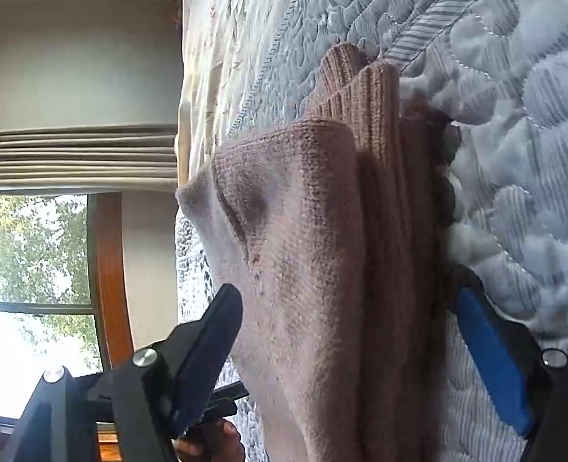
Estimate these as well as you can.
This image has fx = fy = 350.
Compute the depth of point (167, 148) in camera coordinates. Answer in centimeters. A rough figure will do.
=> Approximately 157 cm.
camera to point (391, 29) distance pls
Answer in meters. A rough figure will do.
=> Around 0.15 m.
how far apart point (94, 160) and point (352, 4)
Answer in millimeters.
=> My estimate is 1607 mm.
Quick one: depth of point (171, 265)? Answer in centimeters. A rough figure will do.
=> It's 168 cm away.
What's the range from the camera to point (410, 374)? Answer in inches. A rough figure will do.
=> Depth: 5 in.
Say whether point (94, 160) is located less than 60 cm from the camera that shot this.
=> No.
